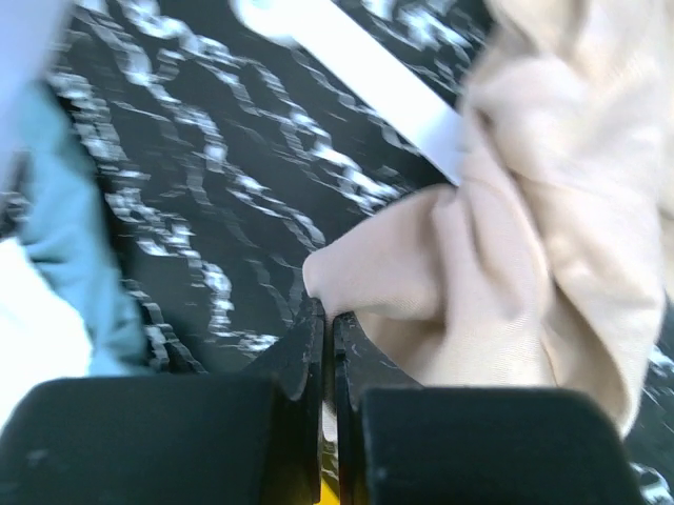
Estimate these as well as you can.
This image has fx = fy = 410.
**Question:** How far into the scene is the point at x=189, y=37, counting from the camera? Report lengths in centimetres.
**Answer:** 31.5 cm

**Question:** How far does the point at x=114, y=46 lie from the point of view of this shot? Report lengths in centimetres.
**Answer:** 34.7 cm

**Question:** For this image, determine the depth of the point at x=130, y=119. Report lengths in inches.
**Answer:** 14.1 in

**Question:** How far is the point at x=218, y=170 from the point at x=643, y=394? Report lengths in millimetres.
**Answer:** 328 mm

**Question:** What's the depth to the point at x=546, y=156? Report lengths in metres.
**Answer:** 0.191 m

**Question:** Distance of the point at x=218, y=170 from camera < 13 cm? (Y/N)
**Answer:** N

